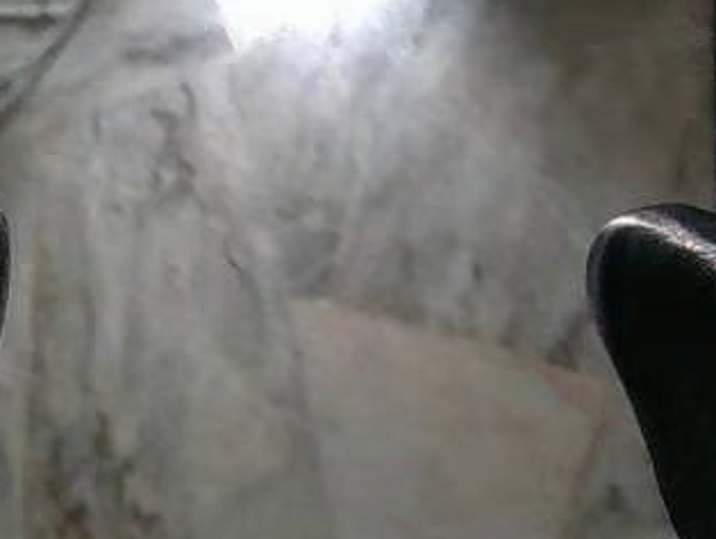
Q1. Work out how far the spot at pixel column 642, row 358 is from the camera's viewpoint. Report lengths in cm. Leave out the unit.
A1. 9.7

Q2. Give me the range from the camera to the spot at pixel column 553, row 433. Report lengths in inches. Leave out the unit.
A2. 33.2

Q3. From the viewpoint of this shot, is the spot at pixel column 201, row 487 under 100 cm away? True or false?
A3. true

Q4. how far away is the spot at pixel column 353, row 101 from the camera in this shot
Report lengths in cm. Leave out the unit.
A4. 114.8

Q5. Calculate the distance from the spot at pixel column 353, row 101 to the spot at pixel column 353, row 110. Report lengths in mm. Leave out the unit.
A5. 19

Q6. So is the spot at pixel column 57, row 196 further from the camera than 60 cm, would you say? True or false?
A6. true

